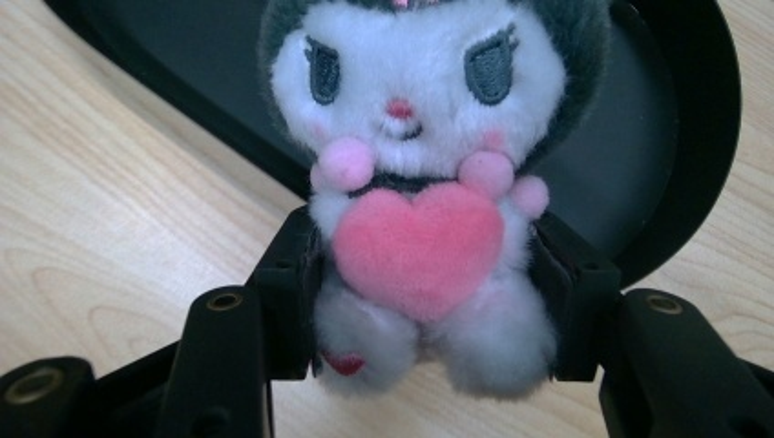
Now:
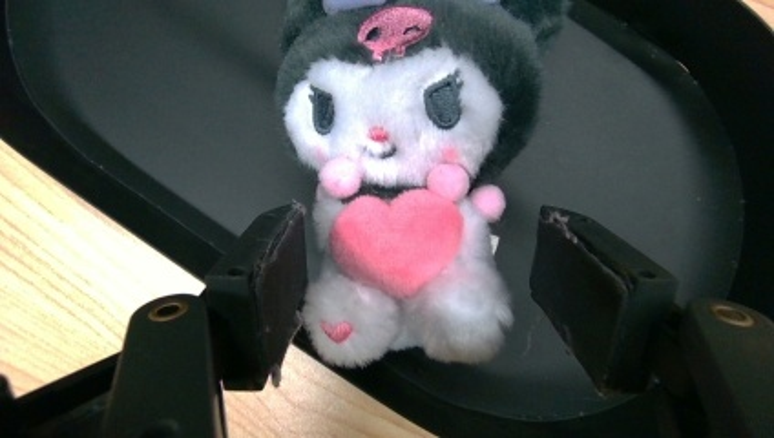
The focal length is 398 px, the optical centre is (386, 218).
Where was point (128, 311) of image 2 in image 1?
[162, 194]
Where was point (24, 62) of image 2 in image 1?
out of view
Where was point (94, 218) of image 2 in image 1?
[134, 115]
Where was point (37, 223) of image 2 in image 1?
[86, 118]
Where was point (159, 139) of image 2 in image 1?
[193, 51]
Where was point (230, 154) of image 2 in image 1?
[254, 65]
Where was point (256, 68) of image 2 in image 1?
out of view
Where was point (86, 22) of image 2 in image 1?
out of view
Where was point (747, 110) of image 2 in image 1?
[682, 42]
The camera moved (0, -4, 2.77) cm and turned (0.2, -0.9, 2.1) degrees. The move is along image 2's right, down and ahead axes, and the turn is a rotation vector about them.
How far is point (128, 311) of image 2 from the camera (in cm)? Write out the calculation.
In image 1: (162, 194)
Lens distortion: small
Without the rotation = (162, 194) rotated by (-0.2, 0.9, -2.1) degrees = (170, 204)
Shift in y = 204 - 311 = -107 px
Pixels from centre = 204 - 218 = -14 px
Depth = (focal length · move down - pixels from centre · move ahead) / shift = (398 · (-4) - (-14) · 2.77) / (-107) = (-1592 - (-38.78)) / (-107) = -1553.22 / (-107) = 14.5 cm
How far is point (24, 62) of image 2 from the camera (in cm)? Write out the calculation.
In image 1: out of view, so can't triangulate
Depth by eye ≈ 14.9 cm
